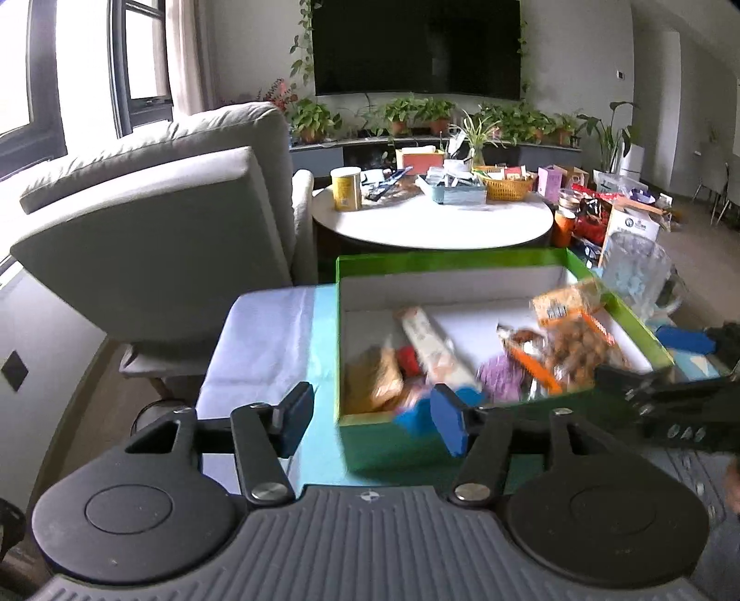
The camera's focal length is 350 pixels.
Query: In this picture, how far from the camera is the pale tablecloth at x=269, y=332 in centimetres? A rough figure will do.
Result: 37 centimetres.
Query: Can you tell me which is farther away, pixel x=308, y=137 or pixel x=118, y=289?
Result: Pixel x=308, y=137.
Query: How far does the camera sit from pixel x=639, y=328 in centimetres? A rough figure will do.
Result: 24 centimetres.
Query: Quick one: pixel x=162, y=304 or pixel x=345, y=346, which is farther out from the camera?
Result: Pixel x=162, y=304.
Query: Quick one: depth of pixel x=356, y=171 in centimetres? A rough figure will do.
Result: 91 centimetres.
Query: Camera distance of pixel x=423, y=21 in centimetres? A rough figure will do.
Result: 177 centimetres.
